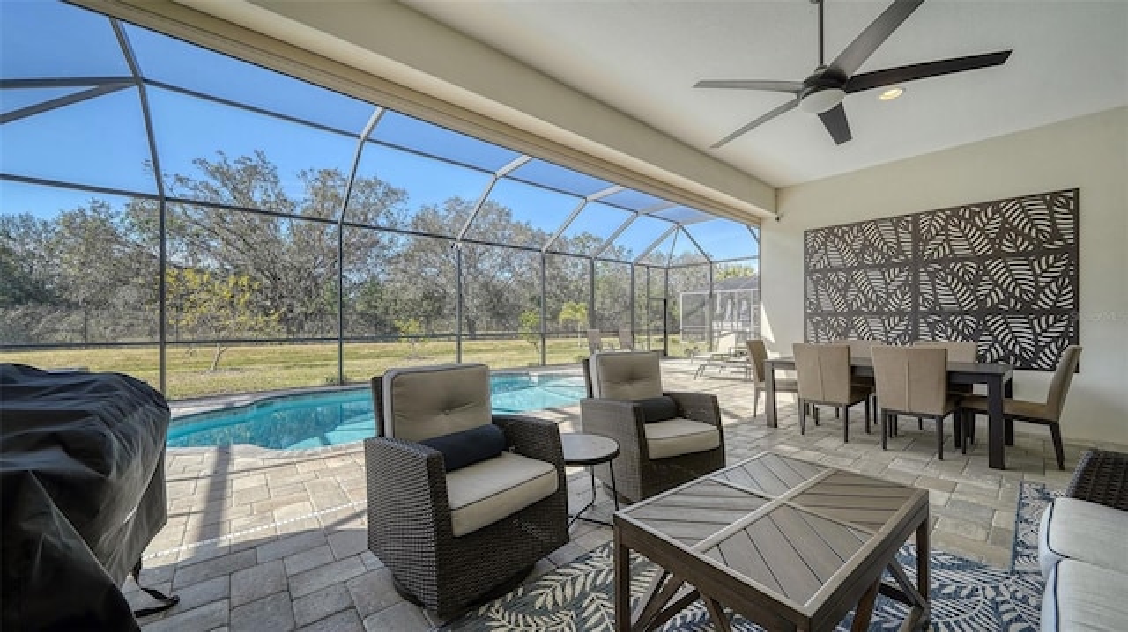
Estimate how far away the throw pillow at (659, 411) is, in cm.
293.8
